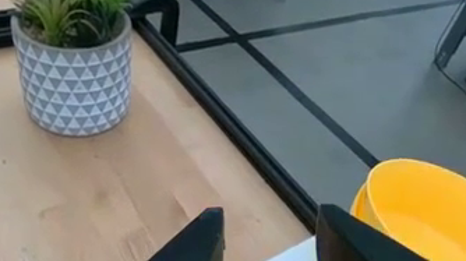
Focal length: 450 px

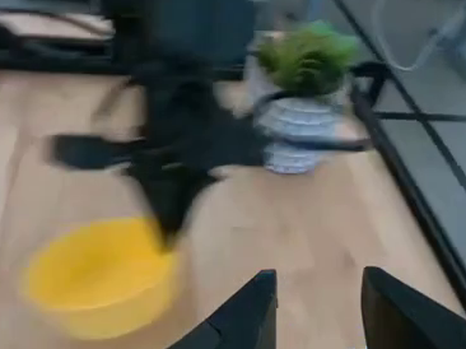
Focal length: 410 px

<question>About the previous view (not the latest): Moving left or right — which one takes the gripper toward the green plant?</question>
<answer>Left</answer>
